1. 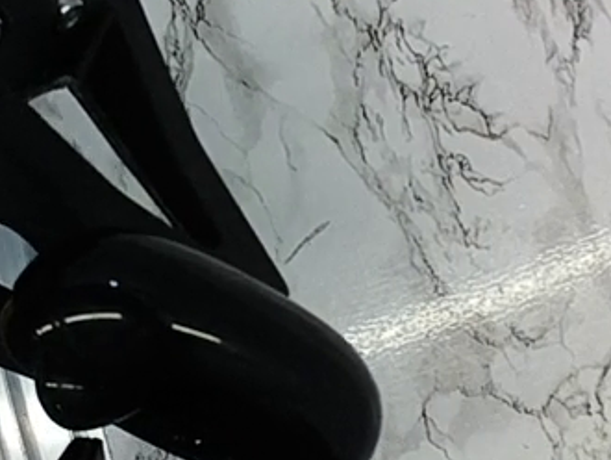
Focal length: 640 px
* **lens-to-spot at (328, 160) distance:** 31.2 centimeters
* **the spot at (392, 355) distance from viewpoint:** 30.1 centimeters
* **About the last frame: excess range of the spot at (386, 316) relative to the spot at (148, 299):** 22.9 centimeters
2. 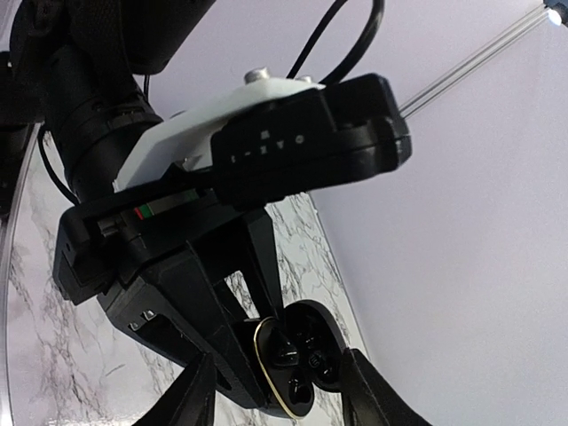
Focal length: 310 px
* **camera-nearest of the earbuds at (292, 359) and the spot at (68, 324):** the earbuds at (292, 359)
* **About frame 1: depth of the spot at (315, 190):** 31.0 centimeters
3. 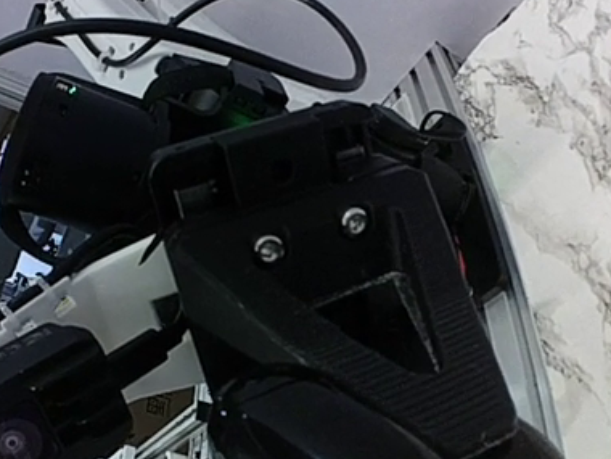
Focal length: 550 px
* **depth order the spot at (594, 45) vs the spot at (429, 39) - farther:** the spot at (429, 39)
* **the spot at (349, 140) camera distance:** 14.0 centimeters
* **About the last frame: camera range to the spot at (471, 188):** 43.5 centimeters
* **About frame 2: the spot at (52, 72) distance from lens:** 12.1 centimeters
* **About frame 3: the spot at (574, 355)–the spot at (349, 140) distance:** 24.9 centimeters
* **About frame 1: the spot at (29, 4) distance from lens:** 9.2 centimeters
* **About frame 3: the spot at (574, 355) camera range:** 30.9 centimeters
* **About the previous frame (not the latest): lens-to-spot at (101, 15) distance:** 9.4 centimeters
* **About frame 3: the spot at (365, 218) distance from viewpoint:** 12.7 centimeters
